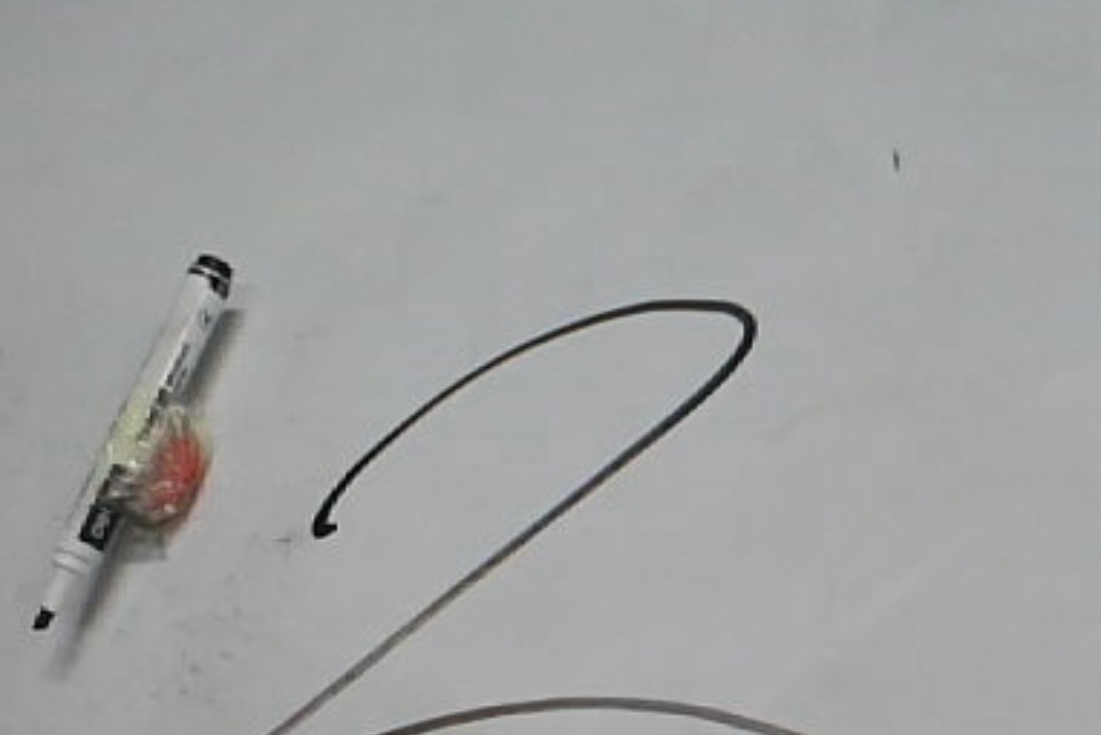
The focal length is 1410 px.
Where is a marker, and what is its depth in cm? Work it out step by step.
Pixel: (174, 355)
Opposite edges: (41, 629), (222, 261)
Span in the image = √((222 − 41)² + (629 − 261)²) = 410 px
Physical span ≈ 13.7 cm
Depth = focal length × physical span ÷ span in the image = 1410 × 13.7 ÷ 410 = 47.1 cm
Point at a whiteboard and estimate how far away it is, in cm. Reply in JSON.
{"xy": [990, 531], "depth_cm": 31.3}
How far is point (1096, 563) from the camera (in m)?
0.297
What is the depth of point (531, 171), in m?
0.441
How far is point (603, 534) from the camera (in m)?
0.369
